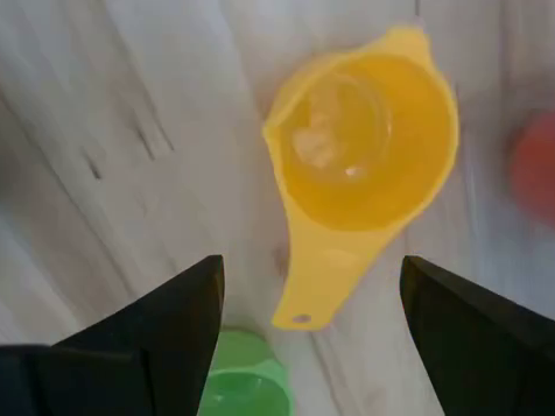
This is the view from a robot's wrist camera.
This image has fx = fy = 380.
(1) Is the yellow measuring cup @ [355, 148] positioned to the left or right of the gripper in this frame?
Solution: Right
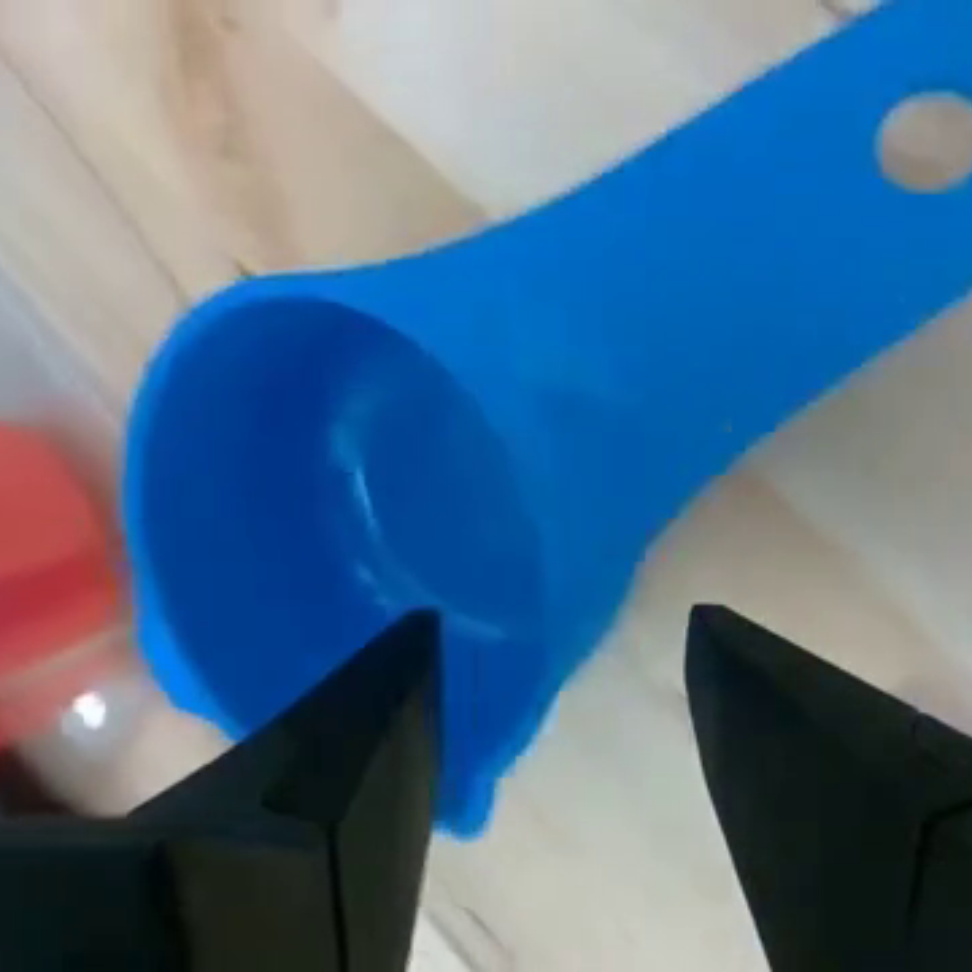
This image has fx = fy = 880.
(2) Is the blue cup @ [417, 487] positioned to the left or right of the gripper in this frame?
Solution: Left
